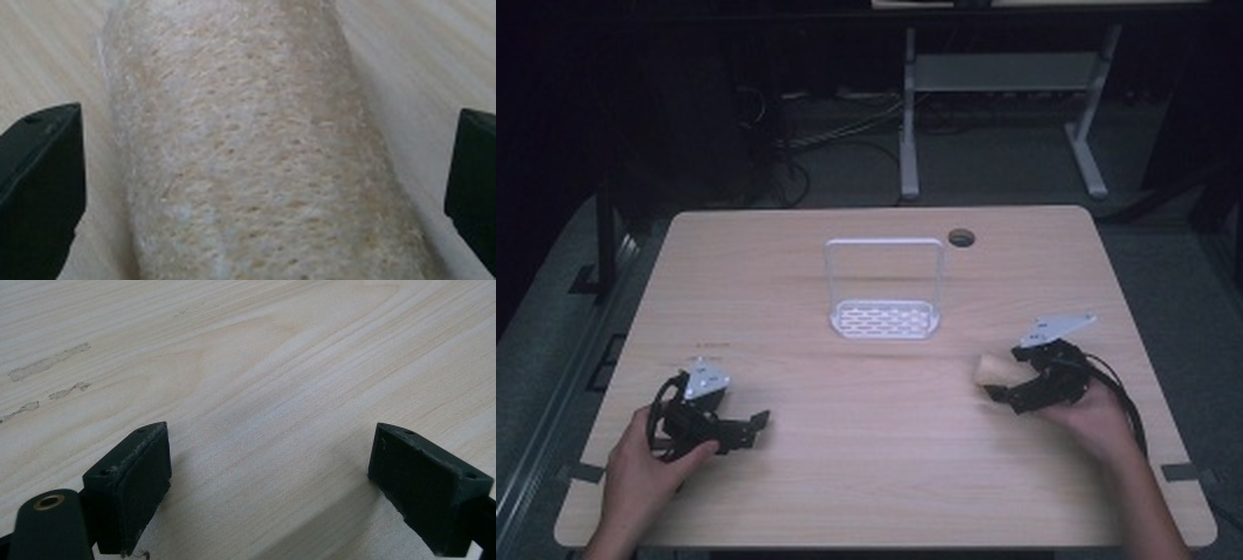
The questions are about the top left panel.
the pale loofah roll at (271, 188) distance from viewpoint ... 0.070 m
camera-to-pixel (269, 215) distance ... 0.069 m
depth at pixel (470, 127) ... 0.089 m
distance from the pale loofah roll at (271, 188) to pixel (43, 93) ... 0.084 m
